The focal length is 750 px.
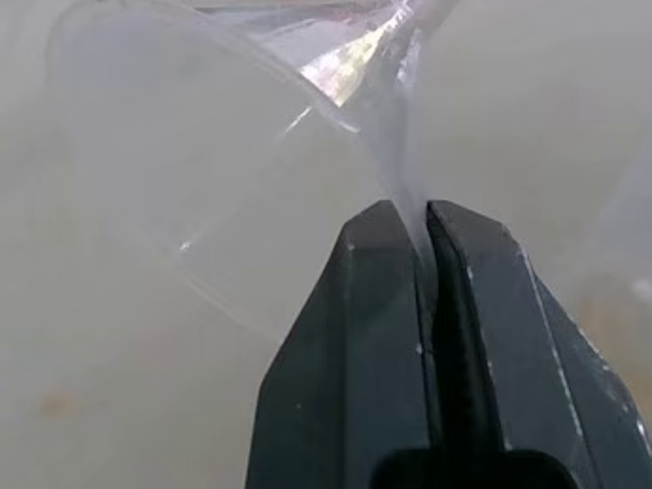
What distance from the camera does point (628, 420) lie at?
2.48 inches

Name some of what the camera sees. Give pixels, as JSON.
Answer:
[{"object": "funnel", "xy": [269, 84]}]

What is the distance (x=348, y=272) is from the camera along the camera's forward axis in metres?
0.074

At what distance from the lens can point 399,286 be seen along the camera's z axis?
0.072 meters

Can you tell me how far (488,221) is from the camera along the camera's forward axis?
83mm

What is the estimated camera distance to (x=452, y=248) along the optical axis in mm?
79

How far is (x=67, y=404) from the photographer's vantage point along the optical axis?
0.242 m

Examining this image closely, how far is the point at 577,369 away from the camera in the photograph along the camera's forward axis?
0.066 m
